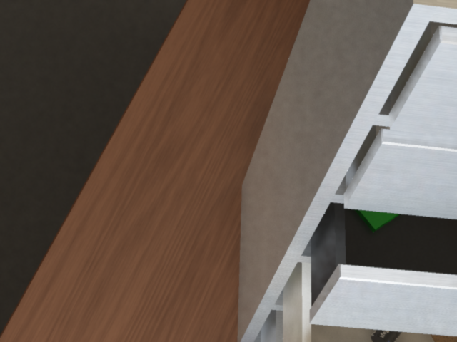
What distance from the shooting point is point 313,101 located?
83.6cm

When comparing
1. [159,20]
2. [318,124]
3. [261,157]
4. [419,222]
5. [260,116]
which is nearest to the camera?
[318,124]

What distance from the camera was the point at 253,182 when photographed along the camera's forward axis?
3.664 feet

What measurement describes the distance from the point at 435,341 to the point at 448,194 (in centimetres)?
28.2

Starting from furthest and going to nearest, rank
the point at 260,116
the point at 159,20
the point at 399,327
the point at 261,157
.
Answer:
the point at 159,20, the point at 260,116, the point at 261,157, the point at 399,327

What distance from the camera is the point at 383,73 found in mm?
646

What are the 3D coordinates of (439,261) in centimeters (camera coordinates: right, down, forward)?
(18.2, 7.8, 90.8)

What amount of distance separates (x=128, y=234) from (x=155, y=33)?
1.14m

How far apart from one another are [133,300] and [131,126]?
21.3 cm

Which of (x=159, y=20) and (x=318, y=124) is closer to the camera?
(x=318, y=124)

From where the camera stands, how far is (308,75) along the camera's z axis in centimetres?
86.7

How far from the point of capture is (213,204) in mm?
1183

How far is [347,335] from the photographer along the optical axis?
3.247 ft

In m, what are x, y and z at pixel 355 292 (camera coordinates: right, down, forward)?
(0.096, 0.092, 0.800)

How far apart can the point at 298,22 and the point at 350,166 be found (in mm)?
565

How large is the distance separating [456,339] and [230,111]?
397mm

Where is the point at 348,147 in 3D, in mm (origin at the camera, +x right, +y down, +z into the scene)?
(83, -16, 728)

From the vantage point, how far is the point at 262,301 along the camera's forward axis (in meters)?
0.99

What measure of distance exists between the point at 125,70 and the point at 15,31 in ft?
0.79

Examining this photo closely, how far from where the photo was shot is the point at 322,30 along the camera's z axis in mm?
830

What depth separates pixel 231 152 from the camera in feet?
4.00

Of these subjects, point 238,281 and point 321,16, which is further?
point 238,281
